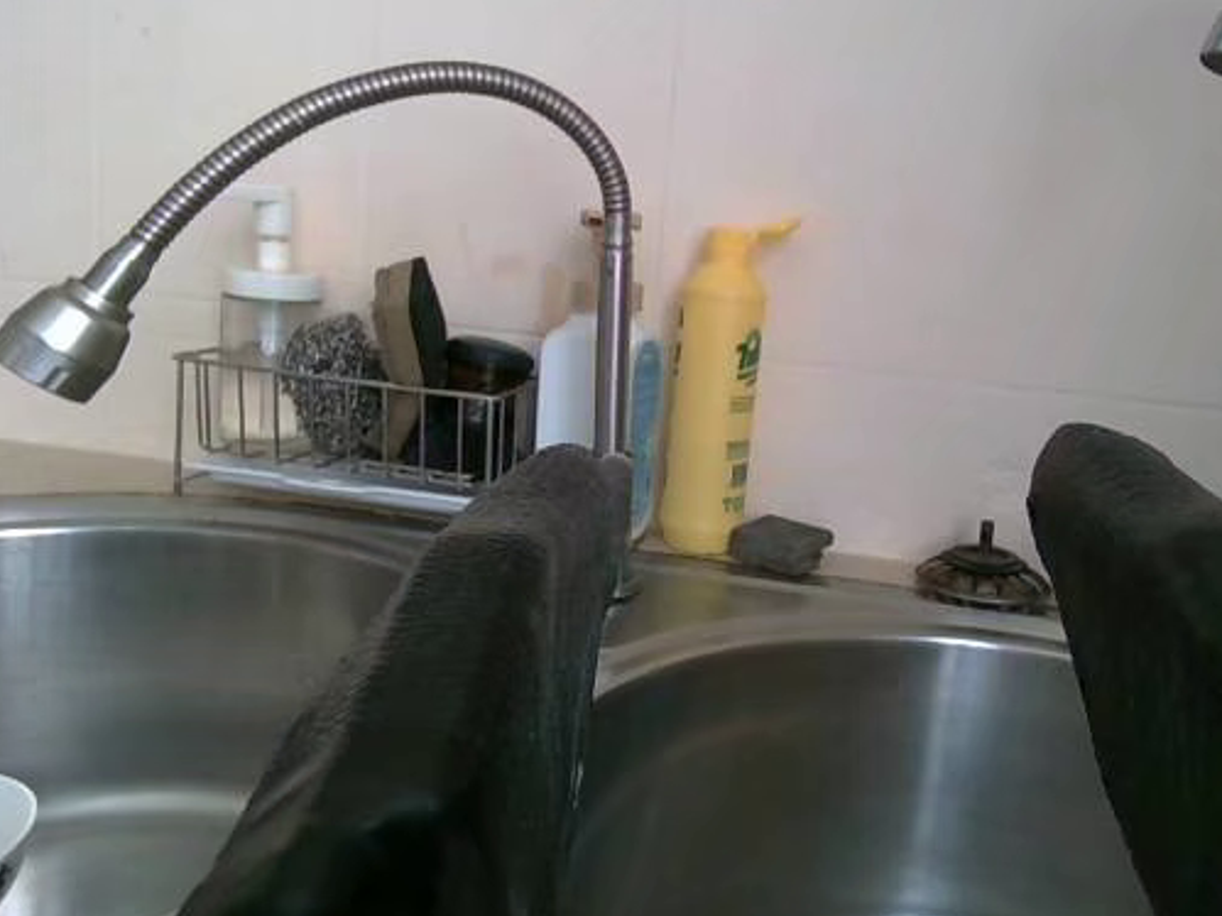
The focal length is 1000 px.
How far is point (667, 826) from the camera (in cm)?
42.4
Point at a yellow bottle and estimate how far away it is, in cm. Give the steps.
Location: (706, 454)
Endpoints: (683, 549), (745, 231)
Apparent size = sqrt((745 - 683)**2 + (549 - 231)**2) = 324 px
Real size ~ 18.5 cm
Depth = focal length * real size / apparent size = 1000 * 18.5 / 324 = 57.1 cm
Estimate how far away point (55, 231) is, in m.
0.66
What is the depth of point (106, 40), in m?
0.64
